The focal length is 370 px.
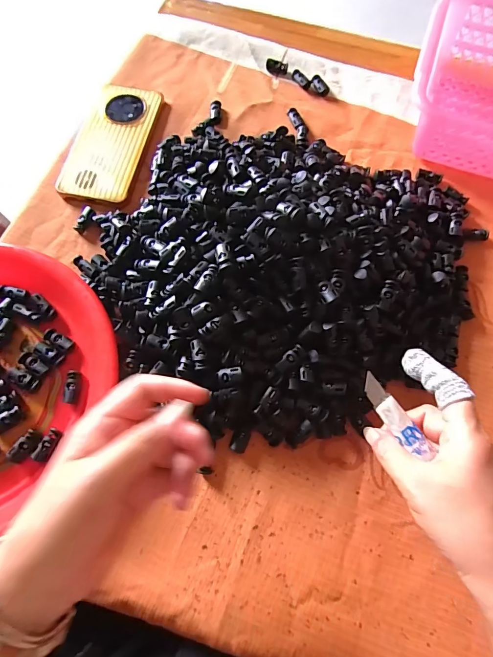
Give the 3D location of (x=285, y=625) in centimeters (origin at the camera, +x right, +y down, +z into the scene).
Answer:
(2.9, 21.6, 27.1)

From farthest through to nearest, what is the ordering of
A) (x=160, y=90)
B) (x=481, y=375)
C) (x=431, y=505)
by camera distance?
(x=160, y=90)
(x=481, y=375)
(x=431, y=505)

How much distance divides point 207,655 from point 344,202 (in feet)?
1.262

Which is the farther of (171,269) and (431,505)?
(171,269)

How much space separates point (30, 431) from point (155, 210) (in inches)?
8.63

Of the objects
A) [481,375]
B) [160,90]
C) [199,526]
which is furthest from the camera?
[160,90]

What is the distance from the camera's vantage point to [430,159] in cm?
41.8

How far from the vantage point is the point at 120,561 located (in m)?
0.284

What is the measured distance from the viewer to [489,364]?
0.346 metres

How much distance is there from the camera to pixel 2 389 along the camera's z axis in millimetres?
313

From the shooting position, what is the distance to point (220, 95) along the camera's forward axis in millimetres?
449

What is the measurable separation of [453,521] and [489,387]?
0.161 m

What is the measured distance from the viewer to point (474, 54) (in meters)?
0.458

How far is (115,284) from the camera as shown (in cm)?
33.0

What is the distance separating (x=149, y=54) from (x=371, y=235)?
0.390 metres

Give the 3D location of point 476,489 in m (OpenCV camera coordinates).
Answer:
(0.138, 0.096, 0.224)

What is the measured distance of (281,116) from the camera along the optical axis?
0.442 meters

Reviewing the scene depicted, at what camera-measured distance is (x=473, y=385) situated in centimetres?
33.8

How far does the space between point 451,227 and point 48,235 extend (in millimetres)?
411

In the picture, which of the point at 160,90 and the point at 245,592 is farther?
the point at 160,90

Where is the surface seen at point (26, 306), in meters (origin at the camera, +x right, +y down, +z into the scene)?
(-0.201, -0.020, 0.341)

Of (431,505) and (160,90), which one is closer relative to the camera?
(431,505)

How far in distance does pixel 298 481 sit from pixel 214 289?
173 mm
